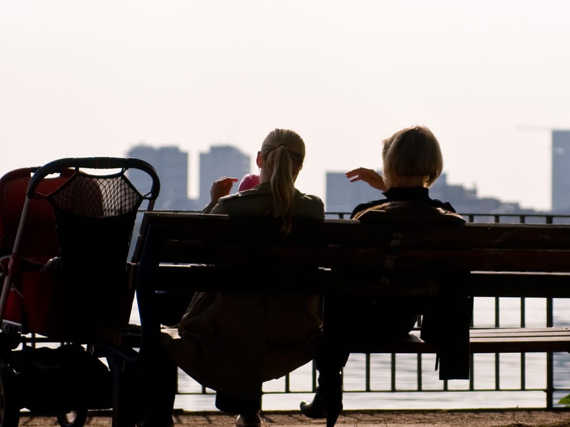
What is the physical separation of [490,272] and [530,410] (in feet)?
11.7

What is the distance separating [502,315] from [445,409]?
47.2m

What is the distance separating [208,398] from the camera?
99.5 feet

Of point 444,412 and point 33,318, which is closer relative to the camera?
point 33,318

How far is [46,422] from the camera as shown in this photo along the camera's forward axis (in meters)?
13.4

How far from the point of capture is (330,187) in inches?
1573

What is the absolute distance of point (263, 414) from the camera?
13758mm

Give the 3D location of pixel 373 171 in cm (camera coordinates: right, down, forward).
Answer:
(41, -19, 1208)

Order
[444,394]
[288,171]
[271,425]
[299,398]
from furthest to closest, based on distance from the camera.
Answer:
[444,394], [299,398], [271,425], [288,171]

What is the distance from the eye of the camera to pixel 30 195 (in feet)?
37.0

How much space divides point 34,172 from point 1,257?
44 centimetres

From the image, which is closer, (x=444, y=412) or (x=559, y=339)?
(x=559, y=339)

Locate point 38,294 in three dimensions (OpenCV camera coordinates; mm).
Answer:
(-1085, 357, 11616)

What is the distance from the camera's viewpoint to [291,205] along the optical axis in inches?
418

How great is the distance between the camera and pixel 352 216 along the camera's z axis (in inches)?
455

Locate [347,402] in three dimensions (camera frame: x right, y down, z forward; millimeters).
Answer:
(642, 1945, 27095)

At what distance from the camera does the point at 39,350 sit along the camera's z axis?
12.0m

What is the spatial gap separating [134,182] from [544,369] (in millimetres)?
32340

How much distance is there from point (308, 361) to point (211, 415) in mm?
3002

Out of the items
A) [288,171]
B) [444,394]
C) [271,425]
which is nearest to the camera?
[288,171]

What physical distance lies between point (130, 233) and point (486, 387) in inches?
1232

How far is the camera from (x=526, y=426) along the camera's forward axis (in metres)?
12.6

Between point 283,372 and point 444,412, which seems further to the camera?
point 444,412
